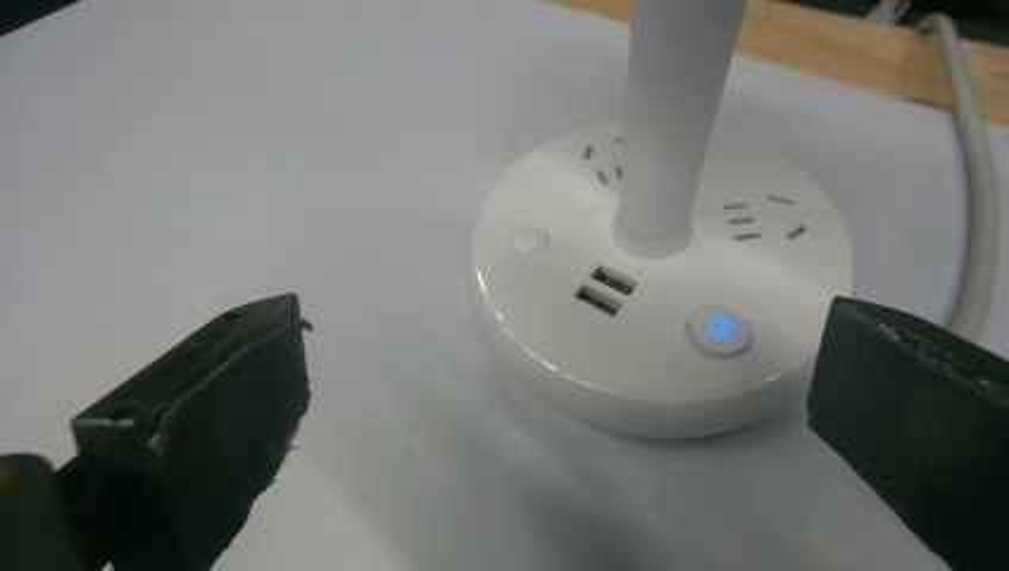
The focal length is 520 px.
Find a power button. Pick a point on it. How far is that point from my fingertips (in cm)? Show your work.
Where the fingertips would meet: pixel (544, 324), depth: about 11.2 cm
Power button: pixel (719, 327), depth: about 13.9 cm
Forward = object depth - fingertip depth = 13.9 - 11.2 = 2.7 cm
Right of the fingertips: about 5.0 cm
Down from the fingertips: about 0.3 cm
Distance = sqrt(forward^2 + right^2 + down^2) = sqrt(2.7^2 + 5.0^2 + 0.3^2) = 5.7 cm
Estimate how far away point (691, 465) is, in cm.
14.9
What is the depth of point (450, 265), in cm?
20.2
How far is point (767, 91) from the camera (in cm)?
24.1
